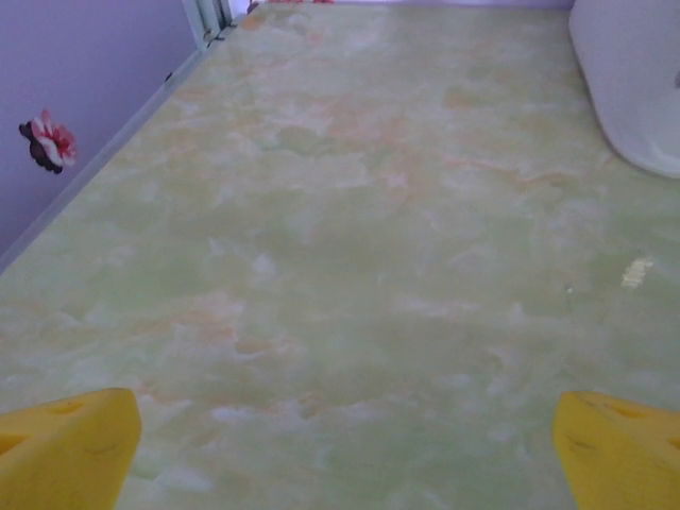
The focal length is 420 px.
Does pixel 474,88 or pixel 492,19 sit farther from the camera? pixel 492,19
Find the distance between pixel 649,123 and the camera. about 206 mm
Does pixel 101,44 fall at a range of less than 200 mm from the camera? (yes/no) no
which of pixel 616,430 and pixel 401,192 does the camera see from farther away pixel 401,192
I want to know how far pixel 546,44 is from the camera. about 316 mm
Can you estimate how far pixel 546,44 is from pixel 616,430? about 330 mm
